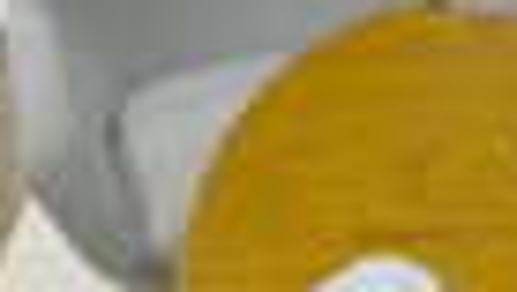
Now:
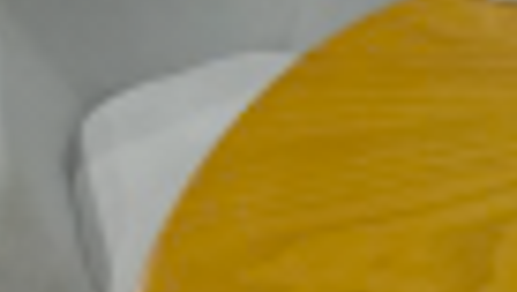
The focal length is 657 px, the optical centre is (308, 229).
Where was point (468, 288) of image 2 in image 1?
[412, 182]
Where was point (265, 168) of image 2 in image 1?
[287, 113]
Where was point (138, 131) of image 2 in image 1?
[170, 114]
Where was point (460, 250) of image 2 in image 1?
[409, 163]
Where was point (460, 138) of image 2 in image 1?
[416, 101]
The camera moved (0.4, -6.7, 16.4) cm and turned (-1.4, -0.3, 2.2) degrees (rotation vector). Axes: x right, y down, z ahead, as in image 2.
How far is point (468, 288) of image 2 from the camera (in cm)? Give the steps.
Match in image 1: (412, 182)
Lens distortion: small
With the camera's turn undone = (412, 182) rotated by (1.4, 0.3, -2.2) degrees = (414, 162)
Shift in y = 162 - 288 = -126 px
Pixels from centre = 162 - 229 = -67 px
Depth = (focal length · move down - pixels from centre · move ahead) / shift = (657 · (-6.7) - (-67) · 16.4) / (-126) = (-4401.9 - (-1098.8)) / (-126) = -3303.1 / (-126) = 26.2 cm
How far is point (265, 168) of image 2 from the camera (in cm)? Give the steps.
Match in image 1: (287, 113)
Lens distortion: small
With the camera's turn undone = (287, 113) rotated by (1.4, 0.3, -2.2) degrees = (286, 97)
Shift in y = 97 - 168 = -71 px
Pixels from centre = 97 - 229 = -132 px
Depth = (focal length · move down - pixels from centre · move ahead) / shift = (657 · (-6.7) - (-132) · 16.4) / (-71) = (-4401.9 - (-2164.8)) / (-71) = -2237.1 / (-71) = 31.5 cm
